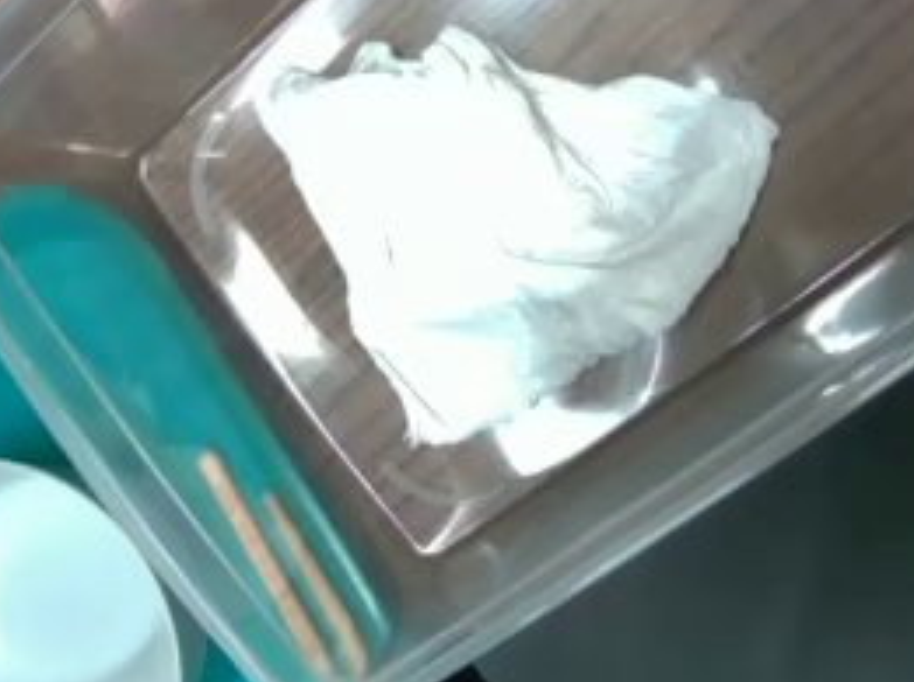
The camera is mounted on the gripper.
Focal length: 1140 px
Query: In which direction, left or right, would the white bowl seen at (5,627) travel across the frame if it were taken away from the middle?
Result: Left
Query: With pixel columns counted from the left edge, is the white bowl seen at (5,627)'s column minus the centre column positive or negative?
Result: Negative
